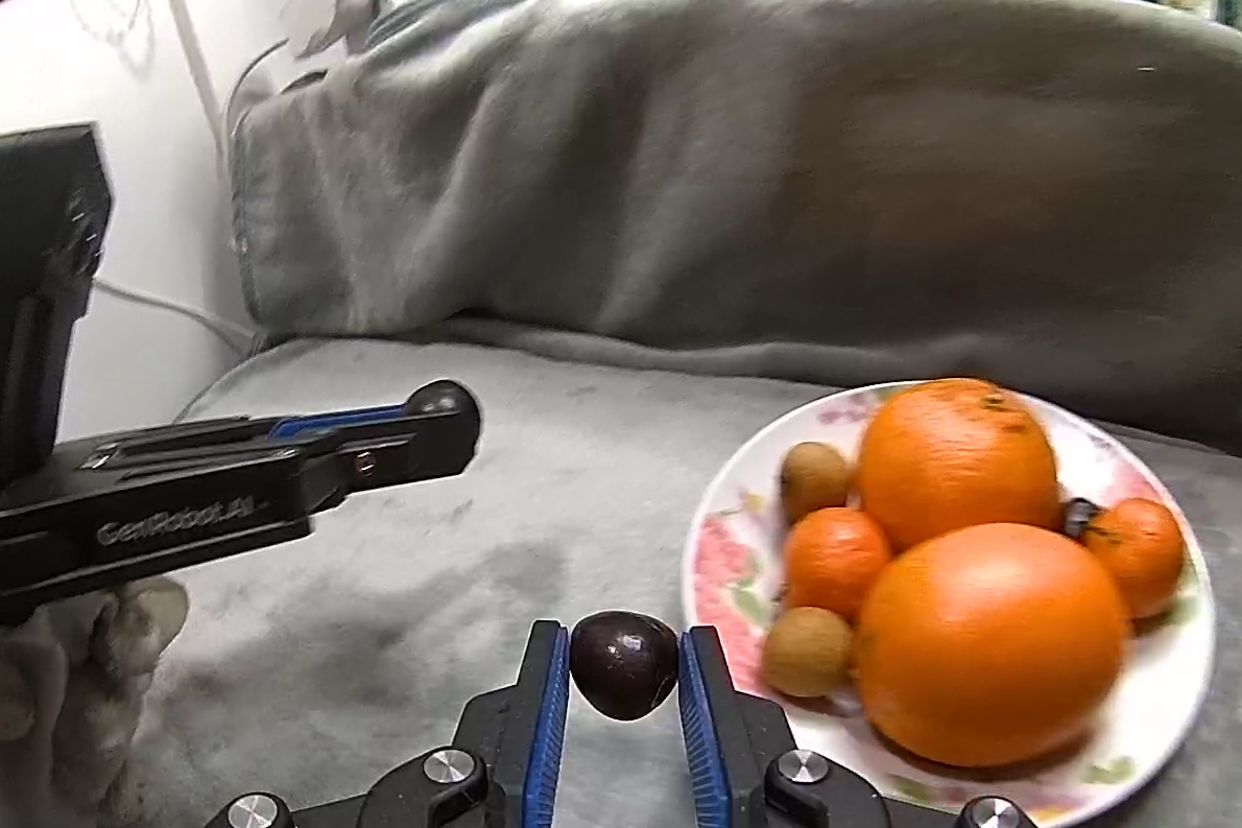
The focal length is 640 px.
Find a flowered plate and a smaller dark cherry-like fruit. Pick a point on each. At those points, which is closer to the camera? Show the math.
Flowered plate: at (730, 563), depth ≈ 20.3 cm
Smaller dark cherry-like fruit: at (625, 658), depth ≈ 12.1 cm
Depths: 12.1 < 20.3
Closer: smaller dark cherry-like fruit
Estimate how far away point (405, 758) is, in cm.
19.4
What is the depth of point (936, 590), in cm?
13.6
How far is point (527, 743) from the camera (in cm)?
8.5
